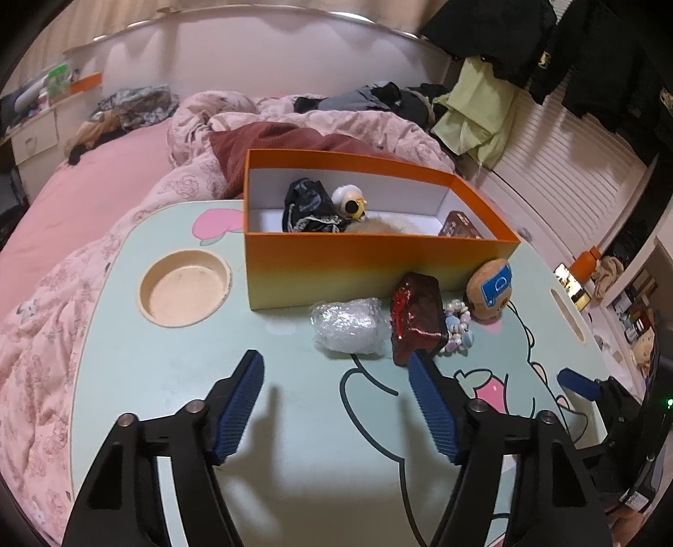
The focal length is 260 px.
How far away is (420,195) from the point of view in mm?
280

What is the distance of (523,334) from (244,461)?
0.867 ft

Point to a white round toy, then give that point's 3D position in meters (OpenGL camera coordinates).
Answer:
(351, 202), at (0.015, 0.074, -0.223)

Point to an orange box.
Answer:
(370, 269)

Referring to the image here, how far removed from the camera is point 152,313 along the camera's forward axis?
0.156 metres

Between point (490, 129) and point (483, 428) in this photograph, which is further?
point (490, 129)

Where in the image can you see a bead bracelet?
(459,328)

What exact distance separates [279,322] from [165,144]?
0.817 metres

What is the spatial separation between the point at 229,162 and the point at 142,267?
209mm

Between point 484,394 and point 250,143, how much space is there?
341mm

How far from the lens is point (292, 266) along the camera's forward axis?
0.147 m

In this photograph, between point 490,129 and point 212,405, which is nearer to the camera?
point 212,405

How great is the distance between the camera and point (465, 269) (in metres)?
0.198

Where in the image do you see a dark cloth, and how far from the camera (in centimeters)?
(307, 206), 19.6 centimeters

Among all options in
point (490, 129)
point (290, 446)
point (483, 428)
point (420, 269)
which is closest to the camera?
point (483, 428)

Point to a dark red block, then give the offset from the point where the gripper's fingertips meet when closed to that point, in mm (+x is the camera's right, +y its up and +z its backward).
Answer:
(417, 319), offset (49, 14, -16)

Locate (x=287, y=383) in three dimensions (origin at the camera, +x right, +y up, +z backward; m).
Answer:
(-0.028, -0.058, -0.143)

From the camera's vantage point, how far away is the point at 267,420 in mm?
125

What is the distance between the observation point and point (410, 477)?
0.115 m

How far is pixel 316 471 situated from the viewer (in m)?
0.111

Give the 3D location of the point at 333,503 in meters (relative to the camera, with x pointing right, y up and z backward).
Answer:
(-0.001, -0.115, -0.100)

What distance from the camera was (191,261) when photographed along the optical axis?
195mm
